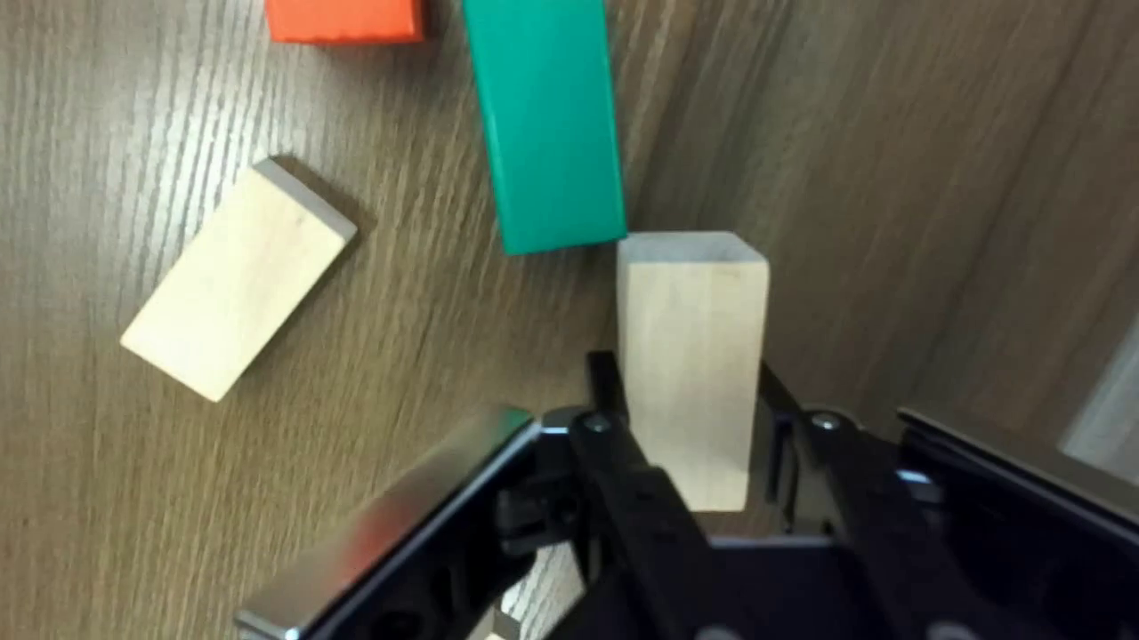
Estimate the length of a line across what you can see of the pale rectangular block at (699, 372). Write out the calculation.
True size ≈ 3.2 cm
Edges: (620, 372), (758, 372)
Size in the image = 758 - 620 = 138 px
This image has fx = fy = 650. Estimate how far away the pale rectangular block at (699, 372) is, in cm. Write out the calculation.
Distance = focal length × true size / size in the image = 650 × 3.2 / 138 = 15.1 cm
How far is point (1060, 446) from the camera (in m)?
0.221
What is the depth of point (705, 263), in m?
0.142
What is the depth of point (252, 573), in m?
0.217
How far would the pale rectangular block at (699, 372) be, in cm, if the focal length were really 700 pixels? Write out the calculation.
Distance = focal length × true size / size in the image = 700 × 3.2 / 138 = 16.2 cm
